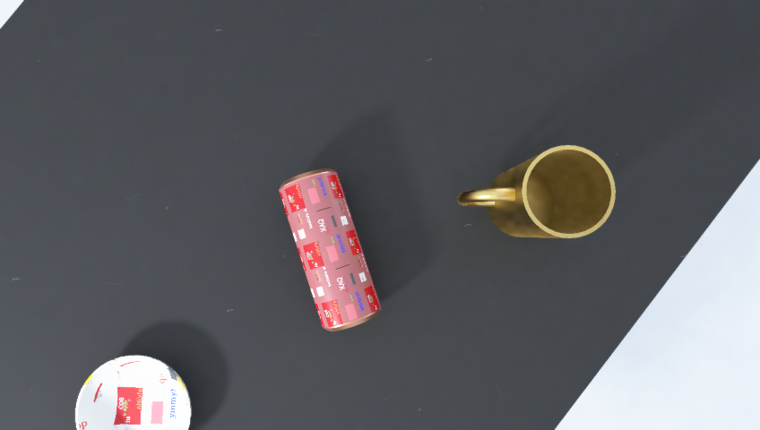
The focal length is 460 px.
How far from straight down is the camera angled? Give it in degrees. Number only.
2

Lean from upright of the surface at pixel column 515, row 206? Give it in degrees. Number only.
0

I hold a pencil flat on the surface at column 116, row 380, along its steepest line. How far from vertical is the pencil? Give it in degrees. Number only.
52

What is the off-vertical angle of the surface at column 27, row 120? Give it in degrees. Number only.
90

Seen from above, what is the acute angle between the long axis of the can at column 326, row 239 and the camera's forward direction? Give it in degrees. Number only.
14

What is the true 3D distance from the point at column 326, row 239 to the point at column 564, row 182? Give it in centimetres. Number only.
20.9

